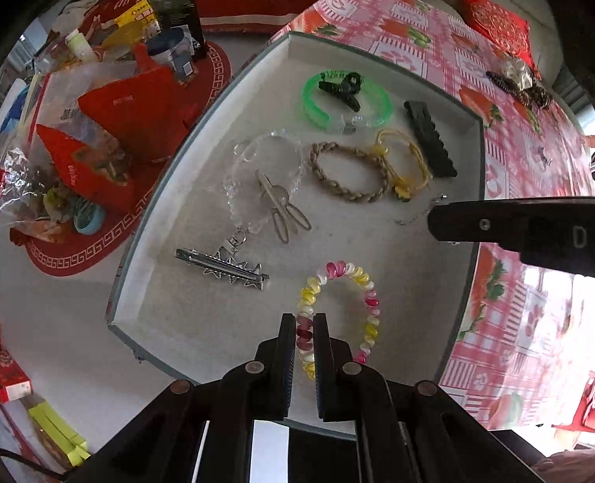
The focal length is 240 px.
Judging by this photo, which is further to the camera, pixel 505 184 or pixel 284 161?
pixel 505 184

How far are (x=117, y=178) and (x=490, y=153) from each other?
52.6cm

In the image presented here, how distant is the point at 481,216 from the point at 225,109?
0.18m

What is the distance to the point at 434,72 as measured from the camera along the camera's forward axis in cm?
22.2

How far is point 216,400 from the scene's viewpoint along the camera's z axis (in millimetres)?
58

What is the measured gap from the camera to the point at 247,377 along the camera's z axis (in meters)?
0.07

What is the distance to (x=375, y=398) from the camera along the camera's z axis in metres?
0.06

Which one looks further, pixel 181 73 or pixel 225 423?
pixel 181 73

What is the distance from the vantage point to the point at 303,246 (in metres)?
0.16

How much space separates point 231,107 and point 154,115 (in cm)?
20.8

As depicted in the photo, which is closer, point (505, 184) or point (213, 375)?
point (213, 375)

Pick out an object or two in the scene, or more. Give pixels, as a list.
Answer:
- bead bracelet (339, 310)

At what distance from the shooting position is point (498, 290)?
166mm

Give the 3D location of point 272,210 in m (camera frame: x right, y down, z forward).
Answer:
(-0.017, -0.021, 0.162)

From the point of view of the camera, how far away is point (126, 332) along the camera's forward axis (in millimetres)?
118

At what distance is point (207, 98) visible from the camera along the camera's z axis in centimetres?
42.5

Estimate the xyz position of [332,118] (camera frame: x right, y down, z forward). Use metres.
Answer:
(0.026, -0.095, 0.169)

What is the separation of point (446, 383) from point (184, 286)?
0.727ft
